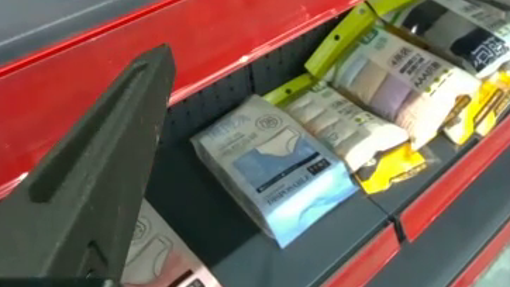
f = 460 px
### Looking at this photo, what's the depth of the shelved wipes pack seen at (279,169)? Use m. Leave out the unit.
0.575

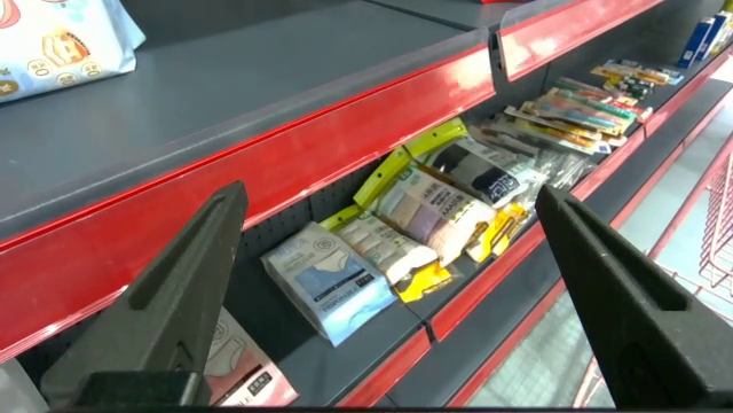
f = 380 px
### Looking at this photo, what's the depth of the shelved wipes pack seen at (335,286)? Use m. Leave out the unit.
0.572

